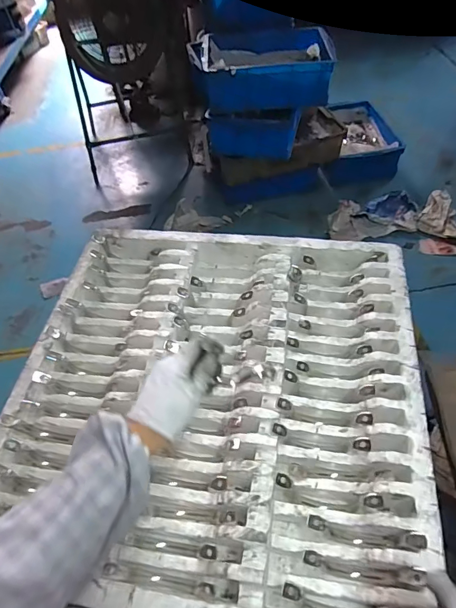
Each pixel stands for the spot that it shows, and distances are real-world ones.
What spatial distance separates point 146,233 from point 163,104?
2074mm

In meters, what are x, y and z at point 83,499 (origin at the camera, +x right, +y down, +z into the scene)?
(-0.132, 0.178, 0.377)

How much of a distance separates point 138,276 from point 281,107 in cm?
117.8

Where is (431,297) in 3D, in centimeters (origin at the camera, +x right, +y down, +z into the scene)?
(73.0, -2.4, 147.9)

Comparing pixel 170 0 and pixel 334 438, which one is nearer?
pixel 334 438

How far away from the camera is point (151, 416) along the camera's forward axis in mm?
432

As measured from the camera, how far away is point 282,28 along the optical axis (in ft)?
5.323

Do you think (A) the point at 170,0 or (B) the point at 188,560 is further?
(A) the point at 170,0

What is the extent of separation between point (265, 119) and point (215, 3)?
1.519 feet

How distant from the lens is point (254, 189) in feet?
6.115

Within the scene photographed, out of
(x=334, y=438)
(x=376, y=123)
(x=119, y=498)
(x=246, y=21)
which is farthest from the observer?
(x=376, y=123)

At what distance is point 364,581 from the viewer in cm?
44.3

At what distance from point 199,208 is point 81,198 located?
63.3 centimetres

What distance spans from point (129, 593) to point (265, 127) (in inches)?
63.98

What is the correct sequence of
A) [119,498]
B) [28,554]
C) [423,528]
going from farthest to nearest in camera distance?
[423,528], [119,498], [28,554]

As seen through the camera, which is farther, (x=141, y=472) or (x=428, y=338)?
(x=428, y=338)

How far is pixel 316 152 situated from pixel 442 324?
86.7cm

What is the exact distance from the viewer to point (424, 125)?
7.153 ft

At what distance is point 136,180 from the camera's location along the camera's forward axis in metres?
2.137

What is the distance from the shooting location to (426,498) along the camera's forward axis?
17.89 inches

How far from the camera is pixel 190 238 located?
728 millimetres

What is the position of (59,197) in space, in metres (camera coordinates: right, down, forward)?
(-0.844, -0.536, 2.074)

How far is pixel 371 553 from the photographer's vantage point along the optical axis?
1.451 ft
